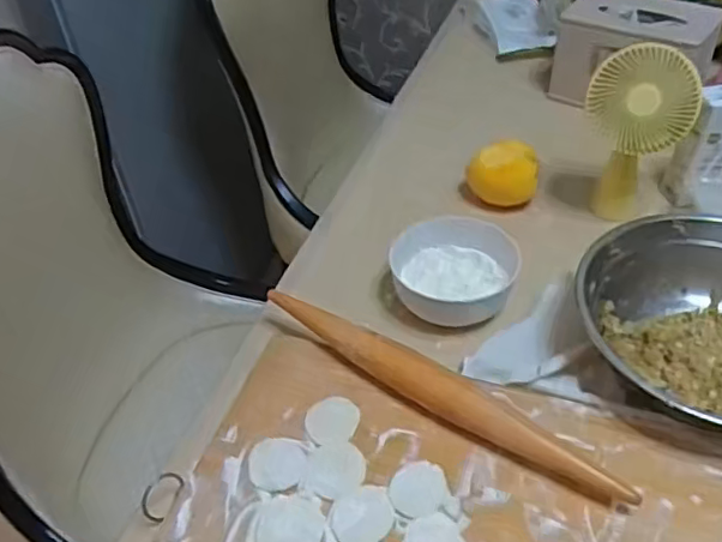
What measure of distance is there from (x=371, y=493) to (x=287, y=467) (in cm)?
6.3

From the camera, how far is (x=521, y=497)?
0.444 meters

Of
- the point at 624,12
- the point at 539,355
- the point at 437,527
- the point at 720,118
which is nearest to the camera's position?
the point at 437,527

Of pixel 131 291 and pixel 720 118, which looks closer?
pixel 720 118

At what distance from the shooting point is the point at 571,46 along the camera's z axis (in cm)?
80.7

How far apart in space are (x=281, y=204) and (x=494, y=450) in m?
0.712

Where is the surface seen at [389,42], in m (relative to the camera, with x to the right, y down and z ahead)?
(0.060, -0.488, 1.432)

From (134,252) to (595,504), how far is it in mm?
690

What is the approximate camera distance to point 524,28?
0.963 m

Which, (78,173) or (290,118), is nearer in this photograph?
(78,173)

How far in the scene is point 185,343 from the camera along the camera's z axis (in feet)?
3.188

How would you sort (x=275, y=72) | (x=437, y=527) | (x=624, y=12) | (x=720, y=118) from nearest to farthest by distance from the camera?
(x=437, y=527) → (x=720, y=118) → (x=624, y=12) → (x=275, y=72)

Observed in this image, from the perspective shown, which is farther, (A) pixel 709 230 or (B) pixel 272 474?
(A) pixel 709 230

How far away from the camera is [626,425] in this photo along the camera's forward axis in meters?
0.478

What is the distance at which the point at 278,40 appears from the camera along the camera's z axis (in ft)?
3.699

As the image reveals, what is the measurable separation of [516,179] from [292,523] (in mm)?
404

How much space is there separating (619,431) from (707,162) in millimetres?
313

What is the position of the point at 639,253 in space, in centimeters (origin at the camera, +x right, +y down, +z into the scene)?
(23.4, -1.5, 56.4)

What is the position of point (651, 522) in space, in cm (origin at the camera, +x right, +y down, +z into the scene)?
(18.5, 16.0, 42.8)

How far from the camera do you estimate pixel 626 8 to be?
0.795 metres

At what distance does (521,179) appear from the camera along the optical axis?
2.221ft

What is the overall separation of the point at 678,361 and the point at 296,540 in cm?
28.7

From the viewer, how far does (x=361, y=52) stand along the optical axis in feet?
4.755
